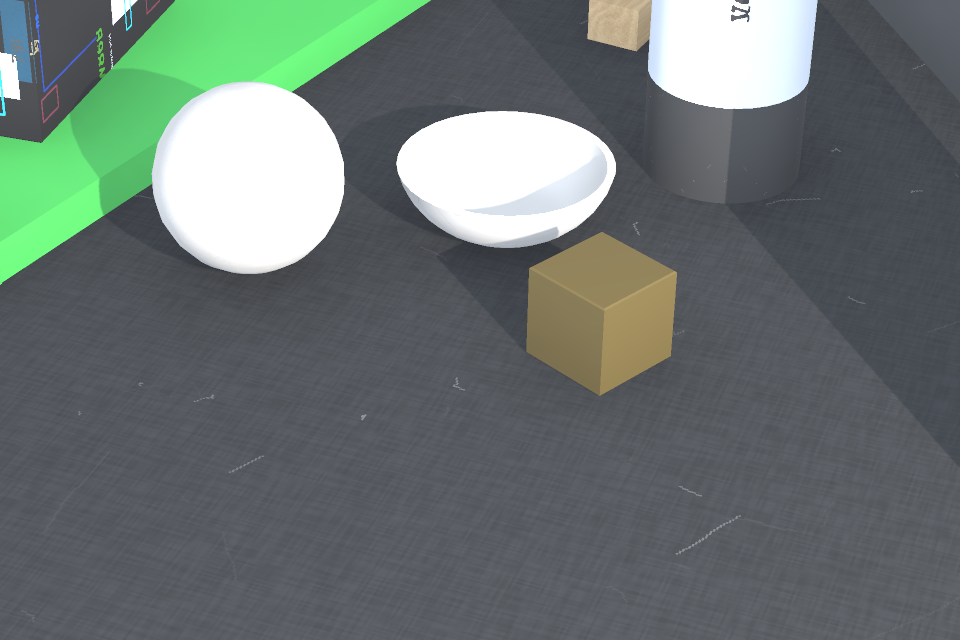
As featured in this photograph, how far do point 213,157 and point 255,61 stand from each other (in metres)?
0.151

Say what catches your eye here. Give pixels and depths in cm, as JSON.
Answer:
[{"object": "ball", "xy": [248, 177], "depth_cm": 77.1}]

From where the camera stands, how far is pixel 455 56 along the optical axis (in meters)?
0.956

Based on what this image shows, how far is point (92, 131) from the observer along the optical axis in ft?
2.839

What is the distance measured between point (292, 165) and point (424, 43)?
205 mm

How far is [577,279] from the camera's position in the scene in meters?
0.751

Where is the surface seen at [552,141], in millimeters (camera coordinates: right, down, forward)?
(27, -67, 862)

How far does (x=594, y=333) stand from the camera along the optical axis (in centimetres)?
74.5

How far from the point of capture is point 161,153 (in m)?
0.788

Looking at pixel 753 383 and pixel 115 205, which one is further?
pixel 115 205

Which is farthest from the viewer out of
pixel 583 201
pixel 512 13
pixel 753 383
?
pixel 512 13

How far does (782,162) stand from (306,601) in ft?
0.943

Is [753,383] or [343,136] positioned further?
[343,136]

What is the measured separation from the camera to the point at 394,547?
68.9cm

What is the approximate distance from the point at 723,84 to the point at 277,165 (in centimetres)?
17.0

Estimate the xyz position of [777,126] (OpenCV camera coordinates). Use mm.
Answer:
(109, -71, 848)

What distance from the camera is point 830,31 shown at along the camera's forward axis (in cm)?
98.1

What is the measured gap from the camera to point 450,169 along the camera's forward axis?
0.859m
